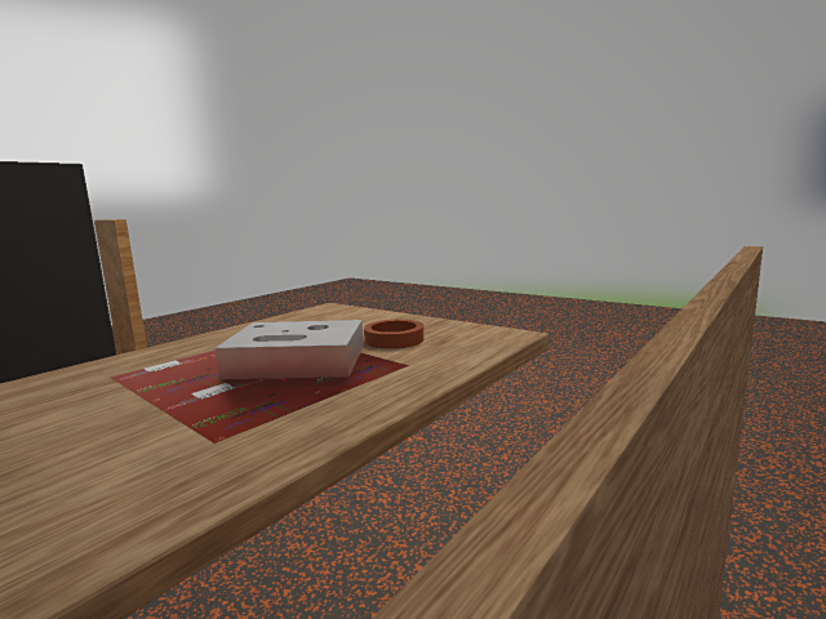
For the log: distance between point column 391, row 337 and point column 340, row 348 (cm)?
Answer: Roughly 14 centimeters.
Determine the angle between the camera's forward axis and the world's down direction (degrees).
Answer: Roughly 77 deg.
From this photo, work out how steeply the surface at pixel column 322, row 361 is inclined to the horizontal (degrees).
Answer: Roughly 90 deg.
